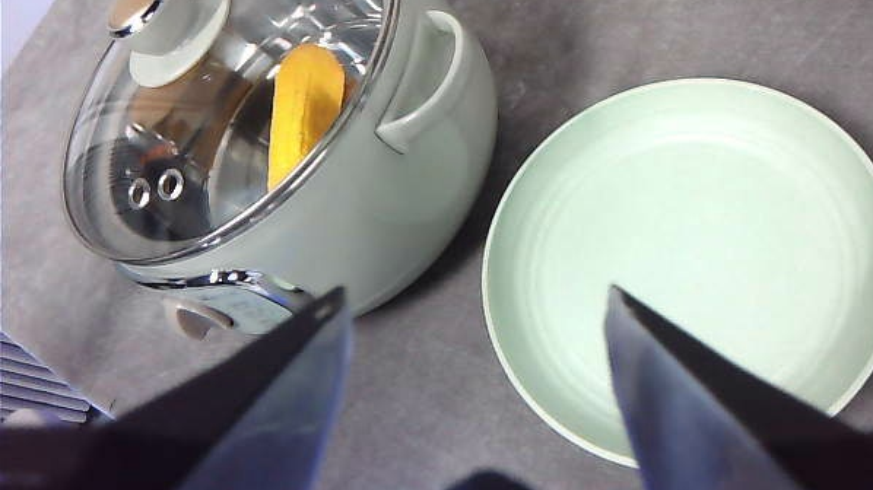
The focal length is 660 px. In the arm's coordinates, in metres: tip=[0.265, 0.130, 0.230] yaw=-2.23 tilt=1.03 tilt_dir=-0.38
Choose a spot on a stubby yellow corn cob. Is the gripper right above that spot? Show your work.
Stubby yellow corn cob: pixel (310, 79)
Where the gripper would land: (675, 486)
Error right in the image ~ -0.173 m
Error up in the image ~ 0.229 m
Image right, in the arm's axes = (cos(yaw), sin(yaw)) = (cos(-2.23), sin(-2.23)) = (-0.612, -0.790)
Image up, in the arm's axes = (-sin(yaw), cos(yaw)) = (0.790, -0.612)
Move = error right * image right + error up * image up = -0.173 * (-0.612, -0.790) + 0.229 * (0.790, -0.612) = (0.287, -0.003) m
Target = tip + move = (0.265, 0.130) + (0.287, -0.003) = (0.552, 0.127) m
Length of the move = sqrt(0.287**2 + (-0.003)**2) = 0.287 m
Lined up (within 0.02 m)? 0.287 >= 0.02, so no
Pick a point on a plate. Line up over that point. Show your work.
Plate: pixel (711, 196)
Where the gripper would land: (675, 486)
Error right in the image ~ 0.044 m
Error up in the image ~ 0.136 m
Image right, in the arm's axes = (cos(yaw), sin(yaw)) = (cos(-2.23), sin(-2.23)) = (-0.612, -0.790)
Image up, in the arm's axes = (-sin(yaw), cos(yaw)) = (0.790, -0.612)
Move = error right * image right + error up * image up = 0.044 * (-0.612, -0.790) + 0.136 * (0.790, -0.612) = (0.081, -0.118) m
Target = tip + move = (0.265, 0.130) + (0.081, -0.118) = (0.346, 0.012) m
Length of the move = sqrt(0.081**2 + (-0.118)**2) = 0.143 m
Lined up before moving (within 0.02 m)? 0.143 >= 0.02, so no
